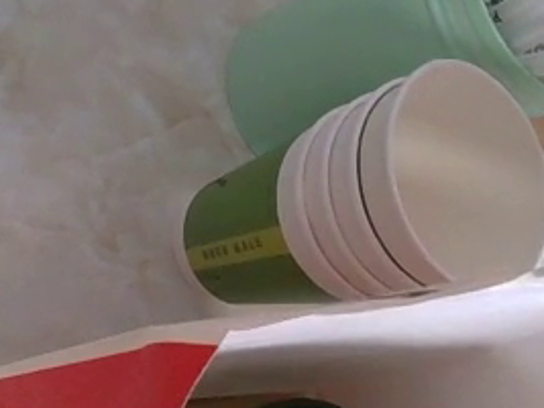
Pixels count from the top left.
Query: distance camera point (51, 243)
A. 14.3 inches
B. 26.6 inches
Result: A
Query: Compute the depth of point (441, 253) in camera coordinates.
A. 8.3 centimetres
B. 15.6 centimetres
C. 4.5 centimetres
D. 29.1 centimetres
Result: D
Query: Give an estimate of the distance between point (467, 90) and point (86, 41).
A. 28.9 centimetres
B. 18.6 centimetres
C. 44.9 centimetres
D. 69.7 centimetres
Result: B
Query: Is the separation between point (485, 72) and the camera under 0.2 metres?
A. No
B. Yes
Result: A
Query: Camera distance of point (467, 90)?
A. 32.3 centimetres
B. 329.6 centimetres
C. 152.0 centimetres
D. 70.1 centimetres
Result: A
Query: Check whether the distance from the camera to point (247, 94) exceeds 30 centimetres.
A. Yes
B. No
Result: A
